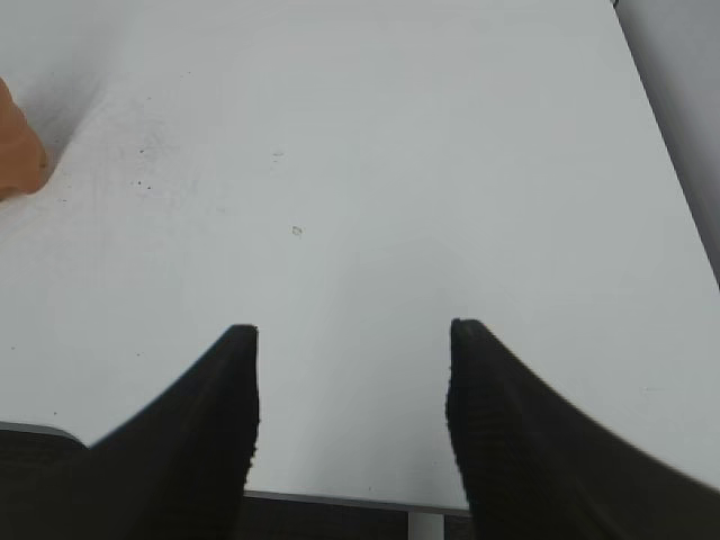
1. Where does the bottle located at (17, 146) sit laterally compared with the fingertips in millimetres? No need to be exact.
241 to the left
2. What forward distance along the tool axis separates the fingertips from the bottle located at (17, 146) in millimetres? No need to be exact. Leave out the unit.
306
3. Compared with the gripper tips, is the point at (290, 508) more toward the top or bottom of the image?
bottom
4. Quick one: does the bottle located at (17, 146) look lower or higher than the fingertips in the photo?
higher
